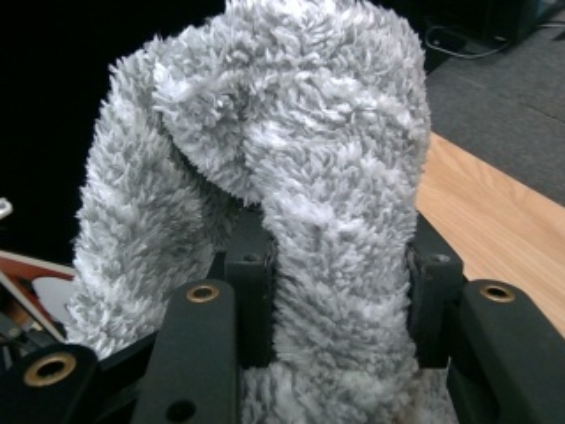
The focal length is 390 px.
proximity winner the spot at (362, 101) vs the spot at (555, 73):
spot at (362, 101)
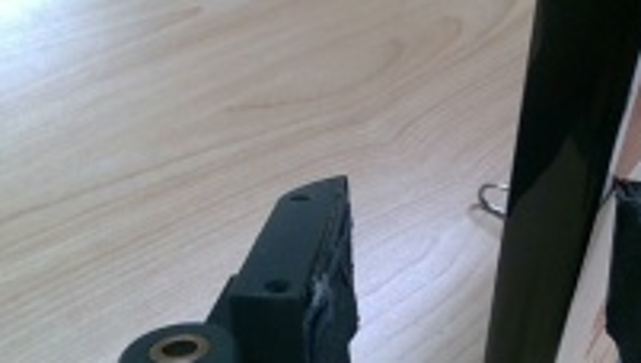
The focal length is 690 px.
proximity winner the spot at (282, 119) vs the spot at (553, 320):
spot at (553, 320)
